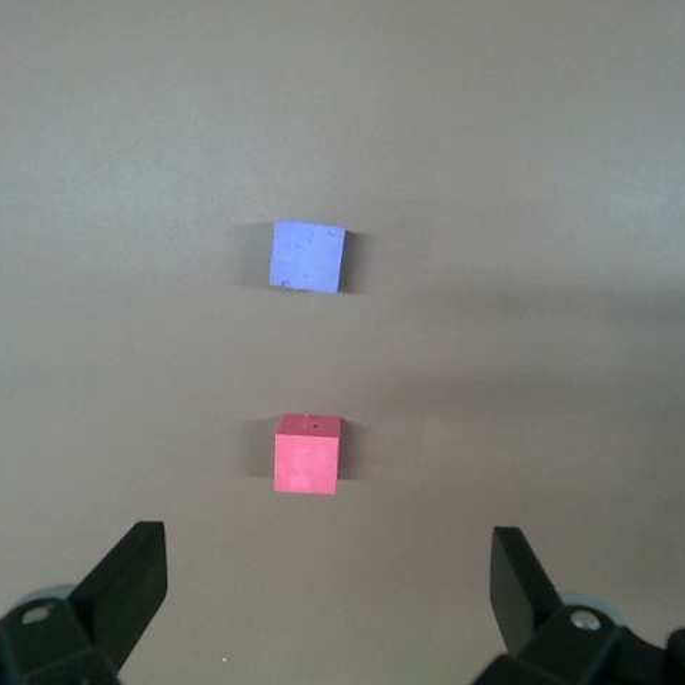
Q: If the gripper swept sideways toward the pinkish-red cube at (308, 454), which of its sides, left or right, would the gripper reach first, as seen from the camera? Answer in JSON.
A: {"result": "right"}
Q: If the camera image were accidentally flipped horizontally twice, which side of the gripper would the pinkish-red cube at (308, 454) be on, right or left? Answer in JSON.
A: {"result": "left"}
